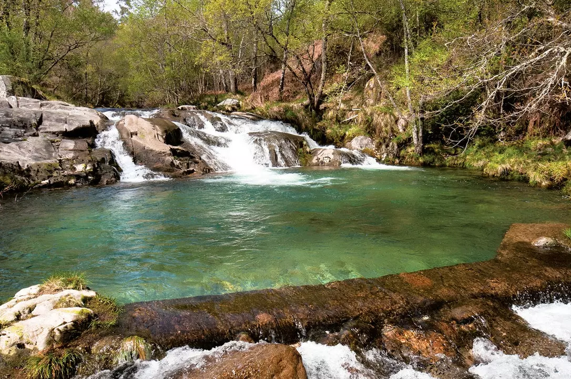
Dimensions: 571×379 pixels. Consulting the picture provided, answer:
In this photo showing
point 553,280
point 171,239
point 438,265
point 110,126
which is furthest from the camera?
point 110,126

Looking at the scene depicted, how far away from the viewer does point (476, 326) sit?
3879 millimetres

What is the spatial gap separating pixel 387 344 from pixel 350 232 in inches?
154

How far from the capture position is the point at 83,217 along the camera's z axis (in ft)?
29.2

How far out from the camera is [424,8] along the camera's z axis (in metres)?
17.0

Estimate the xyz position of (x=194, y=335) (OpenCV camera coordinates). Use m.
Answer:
(-0.97, 1.59, 3.62)

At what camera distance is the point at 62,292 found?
3.90 m

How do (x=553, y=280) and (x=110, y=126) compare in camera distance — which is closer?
(x=553, y=280)

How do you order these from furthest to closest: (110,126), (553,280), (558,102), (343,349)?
(110,126) > (558,102) > (553,280) > (343,349)

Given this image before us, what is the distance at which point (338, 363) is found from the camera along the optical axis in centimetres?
335

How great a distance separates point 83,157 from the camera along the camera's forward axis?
13.9 m

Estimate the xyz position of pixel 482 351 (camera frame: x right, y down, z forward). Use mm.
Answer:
(2183, 1801, 3522)

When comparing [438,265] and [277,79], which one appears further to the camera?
[277,79]

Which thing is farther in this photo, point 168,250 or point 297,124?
point 297,124

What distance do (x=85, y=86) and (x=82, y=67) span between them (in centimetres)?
360

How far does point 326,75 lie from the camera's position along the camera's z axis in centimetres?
2597

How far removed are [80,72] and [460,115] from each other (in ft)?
96.2

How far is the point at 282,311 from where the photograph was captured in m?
4.04

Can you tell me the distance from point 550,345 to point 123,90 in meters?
39.3

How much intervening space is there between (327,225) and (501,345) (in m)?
4.67

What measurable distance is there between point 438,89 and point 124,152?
44.1 feet

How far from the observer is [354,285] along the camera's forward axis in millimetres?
4658

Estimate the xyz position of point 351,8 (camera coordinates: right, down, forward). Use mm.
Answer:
(3691, -9951, 18543)
